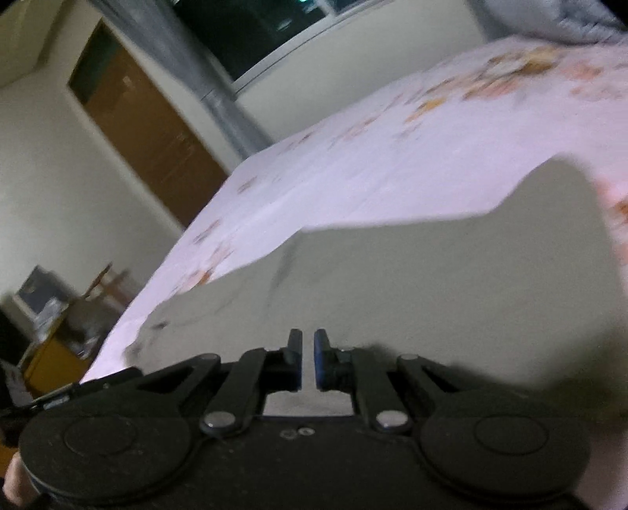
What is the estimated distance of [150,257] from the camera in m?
2.724

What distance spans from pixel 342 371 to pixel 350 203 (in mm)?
311

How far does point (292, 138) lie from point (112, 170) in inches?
96.72

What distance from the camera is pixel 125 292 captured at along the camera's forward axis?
2255 millimetres

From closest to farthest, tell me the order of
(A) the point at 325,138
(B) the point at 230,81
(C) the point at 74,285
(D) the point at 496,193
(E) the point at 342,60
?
(D) the point at 496,193, (A) the point at 325,138, (E) the point at 342,60, (B) the point at 230,81, (C) the point at 74,285

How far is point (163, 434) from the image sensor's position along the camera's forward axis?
0.162ft

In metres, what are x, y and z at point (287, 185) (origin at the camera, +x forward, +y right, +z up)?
(0.631, -0.052, 0.188)

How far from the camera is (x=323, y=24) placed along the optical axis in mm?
1225

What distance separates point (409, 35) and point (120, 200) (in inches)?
116.11

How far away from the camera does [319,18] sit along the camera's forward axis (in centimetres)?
120.7

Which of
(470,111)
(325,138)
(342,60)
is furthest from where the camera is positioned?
(342,60)

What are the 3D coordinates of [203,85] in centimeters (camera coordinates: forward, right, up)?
(148.7, -67.1, 115.8)

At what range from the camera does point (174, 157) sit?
2216 millimetres

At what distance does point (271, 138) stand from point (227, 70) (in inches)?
23.02

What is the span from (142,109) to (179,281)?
2278 millimetres

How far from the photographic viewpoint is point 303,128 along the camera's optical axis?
1.676m

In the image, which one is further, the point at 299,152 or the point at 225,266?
the point at 299,152

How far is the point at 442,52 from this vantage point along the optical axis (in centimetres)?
112.6

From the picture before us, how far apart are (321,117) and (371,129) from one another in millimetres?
1189

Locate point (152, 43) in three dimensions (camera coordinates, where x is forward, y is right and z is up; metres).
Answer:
(1.229, -1.000, 1.438)

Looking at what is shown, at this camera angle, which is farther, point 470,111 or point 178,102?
point 178,102

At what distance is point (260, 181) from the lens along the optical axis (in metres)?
0.855
